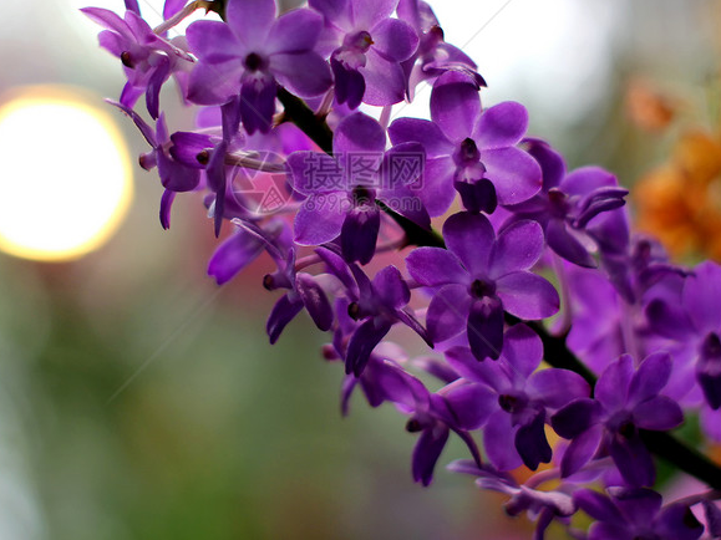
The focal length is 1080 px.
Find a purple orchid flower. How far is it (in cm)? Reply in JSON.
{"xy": [482, 281], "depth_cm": 19.1}
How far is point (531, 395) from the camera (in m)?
0.197
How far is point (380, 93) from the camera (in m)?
0.195
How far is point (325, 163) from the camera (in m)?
0.191
